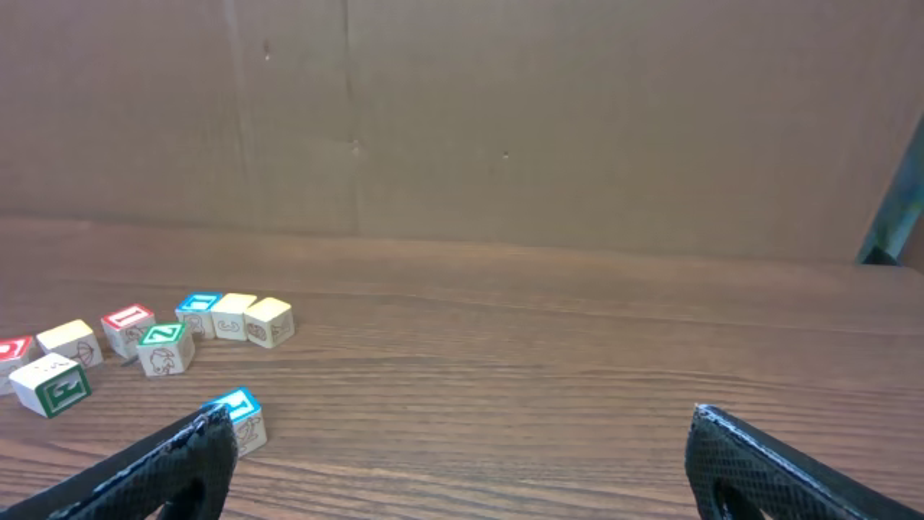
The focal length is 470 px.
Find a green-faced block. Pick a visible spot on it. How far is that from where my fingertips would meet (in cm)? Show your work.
Where the fingertips would meet: at (456, 430), depth ≈ 9.5 cm
Green-faced block: at (163, 347), depth ≈ 36.5 cm
Forward = object depth - fingertip depth = 36.5 - 9.5 = 27.0 cm
Right of the fingertips ≈ -23.1 cm
Down from the fingertips ≈ 3.5 cm
Total distance = √(forward² + right² + down²) = √(27.0² + (-23.1)² + 3.5²) = 35.7 cm
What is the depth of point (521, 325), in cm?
45.5
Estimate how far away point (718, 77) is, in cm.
52.6
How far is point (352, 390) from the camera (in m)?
0.366
